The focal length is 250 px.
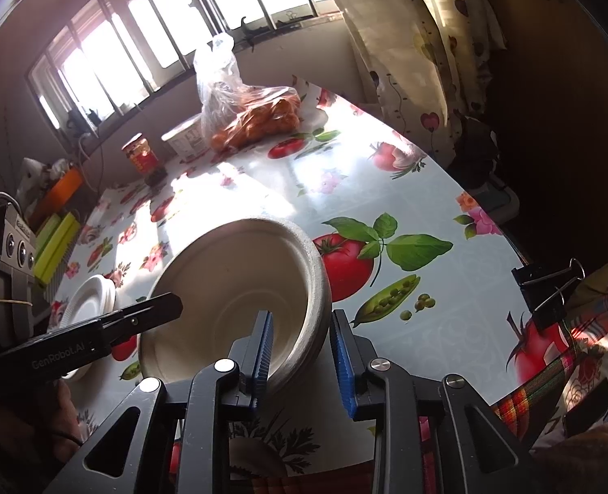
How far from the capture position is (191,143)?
50.9 cm

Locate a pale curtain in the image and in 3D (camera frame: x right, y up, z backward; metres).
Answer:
(413, 59), at (0.217, 0.372, -0.354)

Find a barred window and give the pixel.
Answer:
[137, 59]

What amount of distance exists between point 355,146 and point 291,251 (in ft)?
0.733

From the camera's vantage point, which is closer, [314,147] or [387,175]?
[387,175]

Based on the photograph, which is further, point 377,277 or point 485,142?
point 485,142

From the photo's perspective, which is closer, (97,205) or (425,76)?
(425,76)

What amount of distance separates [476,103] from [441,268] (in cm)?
83.1

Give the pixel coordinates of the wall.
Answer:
(11, 111)

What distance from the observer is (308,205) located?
26.0 centimetres

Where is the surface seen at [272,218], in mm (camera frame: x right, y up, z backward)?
(-20, 18, -158)

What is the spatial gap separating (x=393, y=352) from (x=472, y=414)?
88 millimetres

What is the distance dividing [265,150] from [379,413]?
416 millimetres

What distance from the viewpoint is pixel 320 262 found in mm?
122

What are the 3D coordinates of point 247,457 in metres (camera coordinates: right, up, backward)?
(-0.035, -0.133, -0.112)

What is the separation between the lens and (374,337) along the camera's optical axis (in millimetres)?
148

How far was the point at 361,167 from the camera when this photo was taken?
0.275 metres

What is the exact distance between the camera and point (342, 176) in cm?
27.4

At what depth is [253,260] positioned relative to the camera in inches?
6.94

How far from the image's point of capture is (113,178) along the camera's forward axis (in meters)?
0.688
